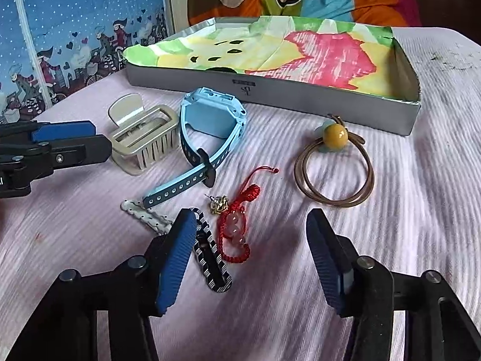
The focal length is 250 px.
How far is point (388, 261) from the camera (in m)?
0.103
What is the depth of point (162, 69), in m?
0.252
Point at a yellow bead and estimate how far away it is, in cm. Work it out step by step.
Location: (334, 135)
Edge pixels: (322, 138), (348, 136)
Size in pixels = √((348 − 322)² + (138 − 136)²) = 26 px
Actual size ≈ 1.8 cm
Distance from the camera = focal length × actual size ÷ size in pixels = 250 × 1.8 ÷ 26 = 17.3 cm
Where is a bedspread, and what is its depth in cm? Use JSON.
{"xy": [250, 343], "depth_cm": 9.0}
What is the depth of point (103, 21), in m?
0.753
